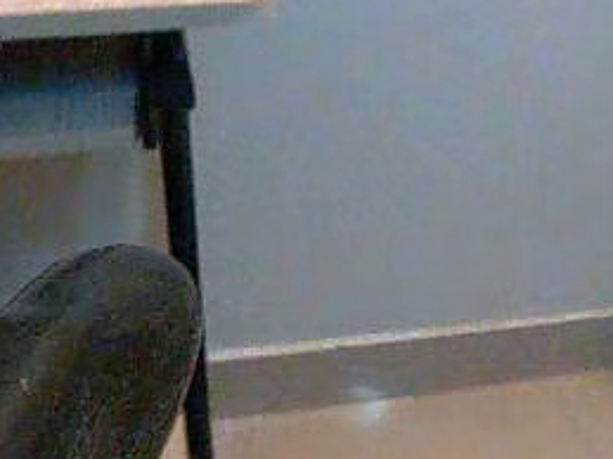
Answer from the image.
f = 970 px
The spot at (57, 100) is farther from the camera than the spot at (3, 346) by 422 millimetres.
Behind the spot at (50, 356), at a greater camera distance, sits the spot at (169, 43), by 450 millimetres.
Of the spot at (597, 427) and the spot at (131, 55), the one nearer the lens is the spot at (131, 55).
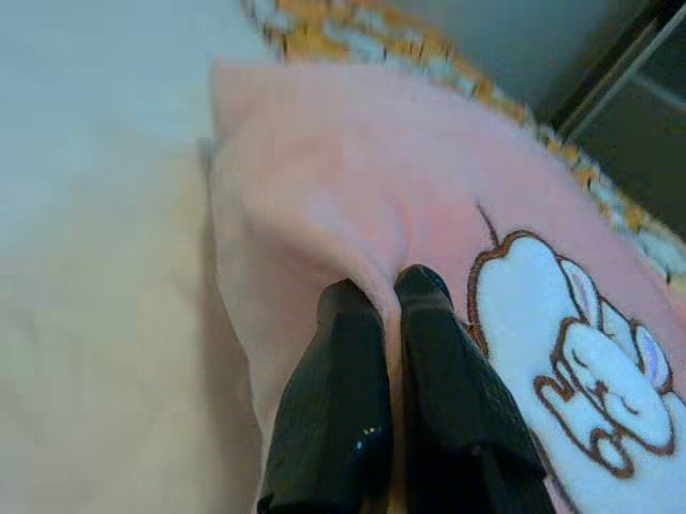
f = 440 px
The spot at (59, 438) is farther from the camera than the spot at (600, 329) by 27 millimetres.
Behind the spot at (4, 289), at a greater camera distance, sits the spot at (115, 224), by 59 millimetres.
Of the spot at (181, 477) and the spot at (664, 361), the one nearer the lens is the spot at (664, 361).
